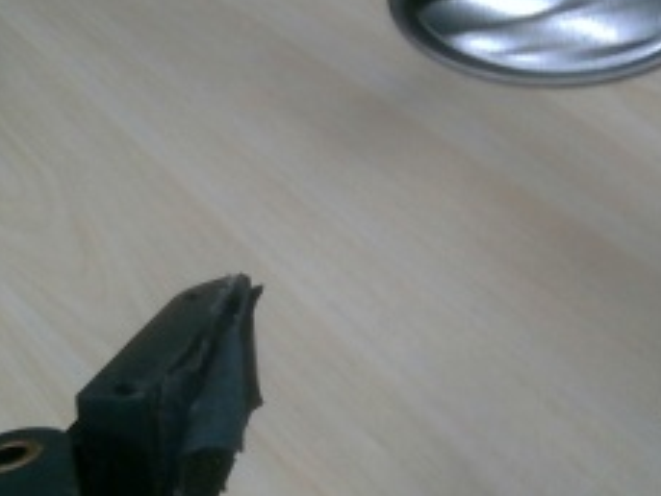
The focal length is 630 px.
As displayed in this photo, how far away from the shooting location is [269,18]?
0.299 m

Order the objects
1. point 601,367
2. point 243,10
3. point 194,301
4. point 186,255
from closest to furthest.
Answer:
point 194,301 → point 601,367 → point 186,255 → point 243,10

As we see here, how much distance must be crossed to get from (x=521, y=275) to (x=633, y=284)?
3.4 cm

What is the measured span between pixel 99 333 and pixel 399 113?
0.133m

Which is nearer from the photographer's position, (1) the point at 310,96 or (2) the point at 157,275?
(2) the point at 157,275

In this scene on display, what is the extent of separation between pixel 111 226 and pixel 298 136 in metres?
0.076

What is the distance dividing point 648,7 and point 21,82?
0.902 ft

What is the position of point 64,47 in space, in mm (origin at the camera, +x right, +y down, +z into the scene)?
(-123, -94, 315)

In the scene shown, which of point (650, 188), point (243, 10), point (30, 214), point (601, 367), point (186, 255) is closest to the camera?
point (601, 367)

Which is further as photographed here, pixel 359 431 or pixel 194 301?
pixel 359 431

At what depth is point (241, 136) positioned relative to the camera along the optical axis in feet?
0.833

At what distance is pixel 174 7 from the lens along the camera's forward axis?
12.53 inches

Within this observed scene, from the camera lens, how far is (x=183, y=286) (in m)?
0.216

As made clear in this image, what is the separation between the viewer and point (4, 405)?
20.3 centimetres

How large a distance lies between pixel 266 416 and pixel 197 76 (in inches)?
6.42

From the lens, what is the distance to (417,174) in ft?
0.736

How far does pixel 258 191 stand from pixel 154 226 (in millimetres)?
39

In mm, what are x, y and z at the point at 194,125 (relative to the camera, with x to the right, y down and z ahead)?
(-54, -49, 264)

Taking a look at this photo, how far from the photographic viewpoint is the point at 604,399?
0.536 feet

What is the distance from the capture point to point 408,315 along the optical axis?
19.1cm

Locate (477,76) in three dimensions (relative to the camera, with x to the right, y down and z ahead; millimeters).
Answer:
(59, -69, 249)

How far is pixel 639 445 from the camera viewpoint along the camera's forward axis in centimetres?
15.4

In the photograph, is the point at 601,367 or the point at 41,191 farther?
the point at 41,191
